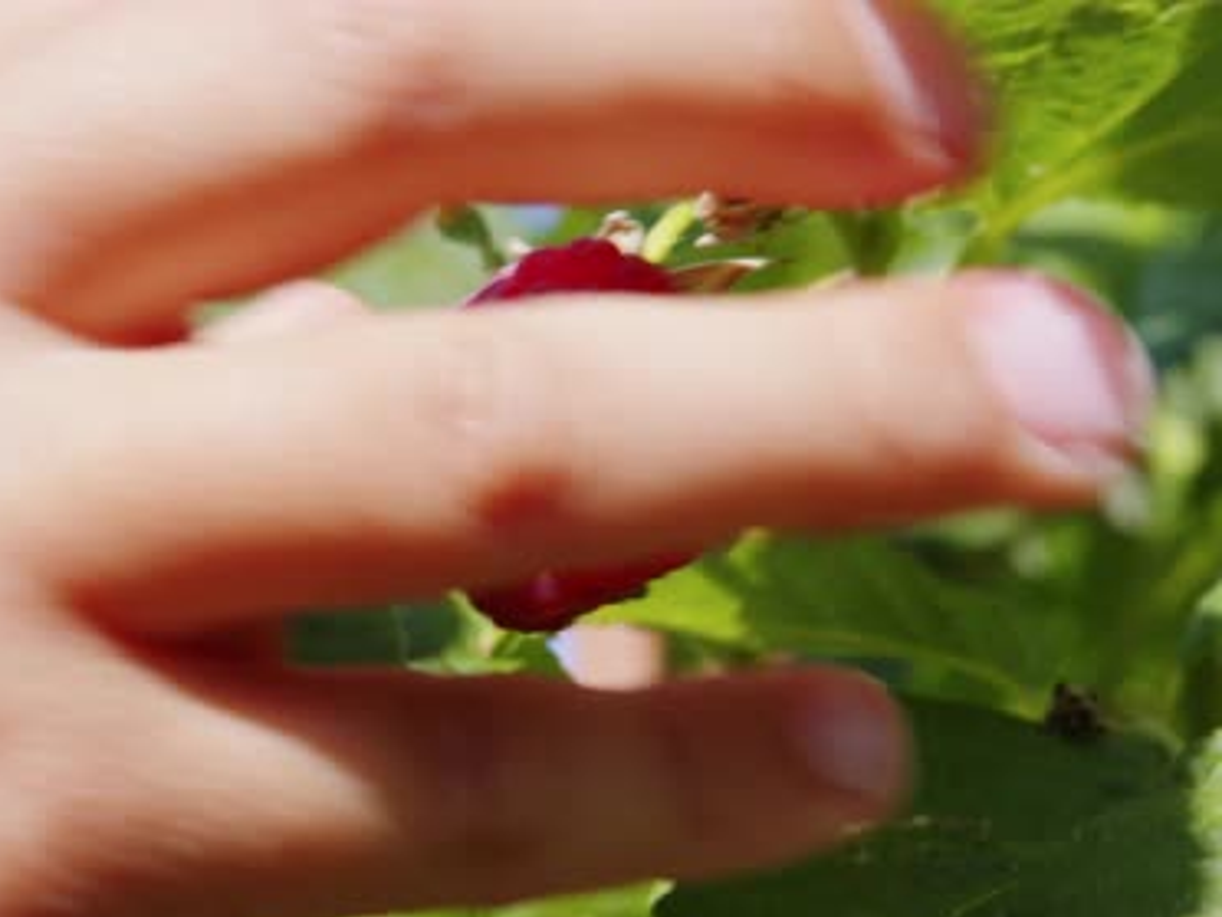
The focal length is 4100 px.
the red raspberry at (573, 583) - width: 2 cm
